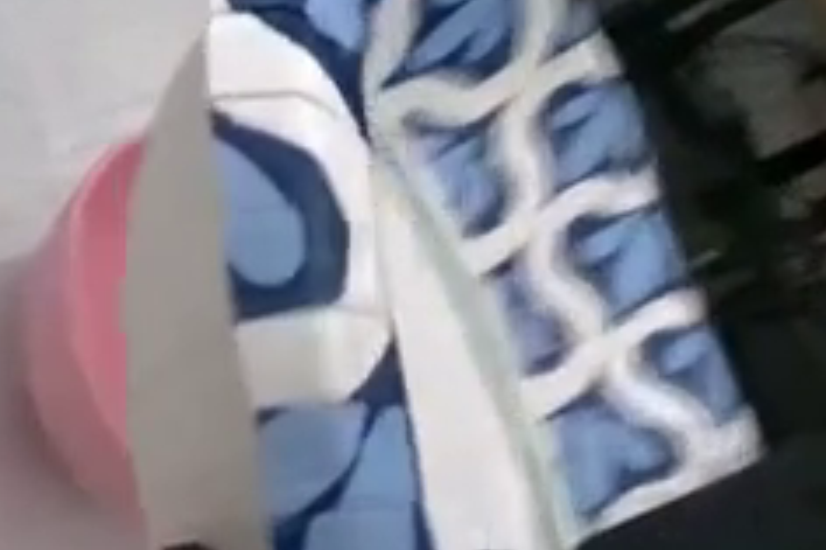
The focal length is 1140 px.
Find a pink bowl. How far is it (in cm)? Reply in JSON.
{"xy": [71, 299], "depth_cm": 35.0}
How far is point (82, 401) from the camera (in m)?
0.354
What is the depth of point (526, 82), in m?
0.206
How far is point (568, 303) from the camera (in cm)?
21.1
